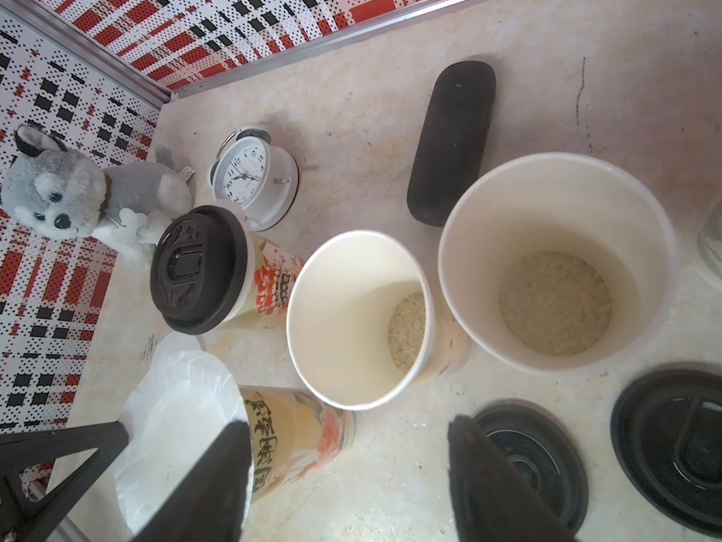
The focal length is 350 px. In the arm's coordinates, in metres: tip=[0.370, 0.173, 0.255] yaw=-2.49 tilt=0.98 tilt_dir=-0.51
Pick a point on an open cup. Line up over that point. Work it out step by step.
Open cup: pixel (355, 322)
Where the gripper would land: (494, 424)
Gap right in the image ~ -0.074 m
Gap up in the image ~ 0.065 m
Image right, in the arm's axes = (cos(yaw), sin(yaw)) = (cos(-2.49), sin(-2.49)) = (-0.795, -0.606)
Image up, in the arm's axes = (-sin(yaw), cos(yaw)) = (0.606, -0.795)
Move = gap right * image right + gap up * image up = -0.074 * (-0.795, -0.606) + 0.065 * (0.606, -0.795) = (0.098, -0.007) m
Target = tip + move = (0.370, 0.173) + (0.098, -0.007) = (0.468, 0.166) m
Distance to move = sqrt(0.098**2 + (-0.007)**2) = 0.098 m
Lined up before the move (within 0.02 m)? 0.098 >= 0.02, so no
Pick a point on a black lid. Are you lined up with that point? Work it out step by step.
Black lid: pixel (196, 267)
Where the gripper would land: (494, 424)
Gap right in the image ~ -0.161 m
Gap up in the image ~ 0.095 m
Image right, in the arm's axes = (cos(yaw), sin(yaw)) = (cos(-2.49), sin(-2.49)) = (-0.795, -0.606)
Image up, in the arm's axes = (-sin(yaw), cos(yaw)) = (0.606, -0.795)
Move = gap right * image right + gap up * image up = -0.161 * (-0.795, -0.606) + 0.095 * (0.606, -0.795) = (0.186, 0.022) m
Target = tip + move = (0.370, 0.173) + (0.186, 0.022) = (0.556, 0.195) m
Distance to move = sqrt(0.186**2 + 0.022**2) = 0.187 m
Lined up (within 0.02 m)? 0.187 >= 0.02, so no
